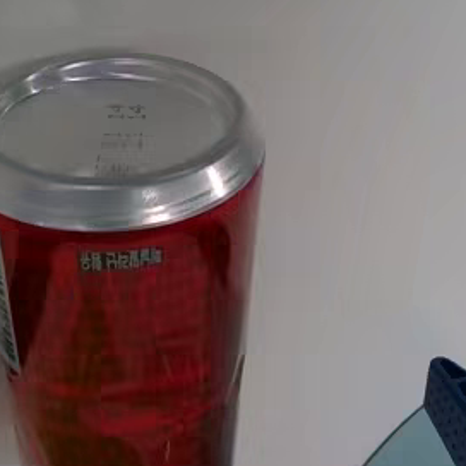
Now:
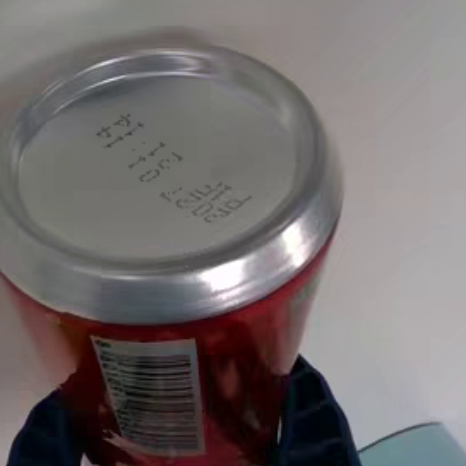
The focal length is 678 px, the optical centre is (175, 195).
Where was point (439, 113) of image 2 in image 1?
[387, 67]
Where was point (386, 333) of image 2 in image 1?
[405, 284]
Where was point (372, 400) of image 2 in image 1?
[413, 355]
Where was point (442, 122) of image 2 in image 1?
[393, 74]
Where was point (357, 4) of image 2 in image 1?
out of view
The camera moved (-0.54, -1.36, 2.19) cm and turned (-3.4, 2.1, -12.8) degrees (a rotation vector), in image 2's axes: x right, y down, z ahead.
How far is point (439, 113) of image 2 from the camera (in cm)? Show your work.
In image 1: (387, 67)
Lens distortion: small
Without the rotation = (387, 67) rotated by (3.4, -2.1, 12.8) degrees = (390, 75)
Shift in x = 390 - 439 = -49 px
Pixels from centre = 390 - 175 = 215 px
Depth = (focal length * move right - pixels from centre * move ahead) / shift = (678 * (-0.54) - 215 * 2.19) / (-49) = (-366.12 - 470.85) / (-49) = -836.97 / (-49) = 17.1 cm
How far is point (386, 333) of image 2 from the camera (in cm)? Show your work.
In image 1: (405, 284)
Lens distortion: small
Without the rotation = (405, 284) rotated by (3.4, -2.1, 12.8) degrees = (356, 288)
Shift in y = 288 - 333 = -45 px
Pixels from centre = 288 - 195 = 93 px
Depth = (focal length * move down - pixels from centre * move ahead) / shift = (678 * (-1.36) - 93 * 2.19) / (-45) = (-922.08 - 203.67) / (-45) = -1125.75 / (-45) = 25.0 cm
